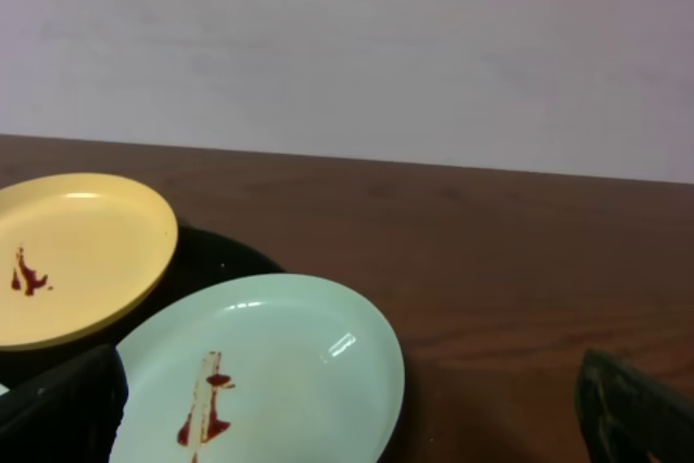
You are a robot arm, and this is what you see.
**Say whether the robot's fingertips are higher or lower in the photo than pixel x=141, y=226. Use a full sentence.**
The robot's fingertips are lower in the photo.

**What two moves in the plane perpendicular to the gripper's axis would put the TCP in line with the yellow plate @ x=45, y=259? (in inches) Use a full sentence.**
The sideways and vertical offset from the gripper's axis to the yellow plate @ x=45, y=259 is 9.4 in left and 4.2 in down.

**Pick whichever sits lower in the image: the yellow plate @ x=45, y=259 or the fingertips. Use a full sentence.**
The fingertips are lower in the image.

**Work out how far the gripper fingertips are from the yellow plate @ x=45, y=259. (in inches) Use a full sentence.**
From the fingertips, the distance to the yellow plate @ x=45, y=259 comes to 14.0 in.

